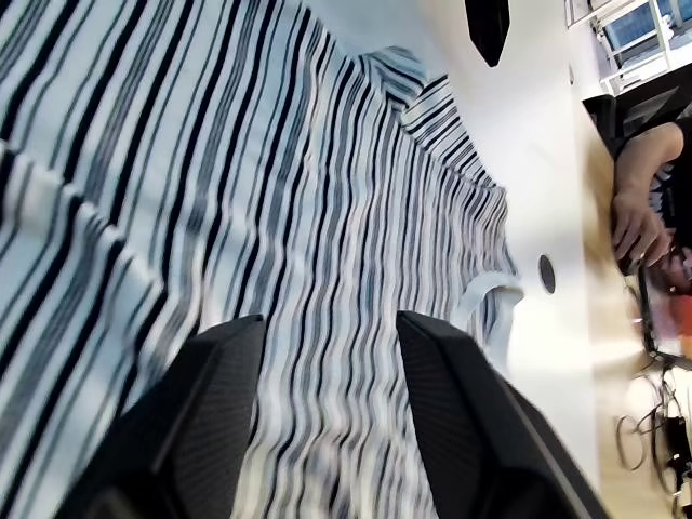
How far away from the viewer does pixel x=630, y=446 sit? Give it in inches. No need to be exact. Answer in JSON. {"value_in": 19}
Please verify whether the lens is less than 4 in from pixel x=156, y=123. Answer in JSON. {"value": false}
I'd like the distance from the camera to pixel x=28, y=109. Give it in inches. No need to be exact. Answer in JSON. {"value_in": 4}
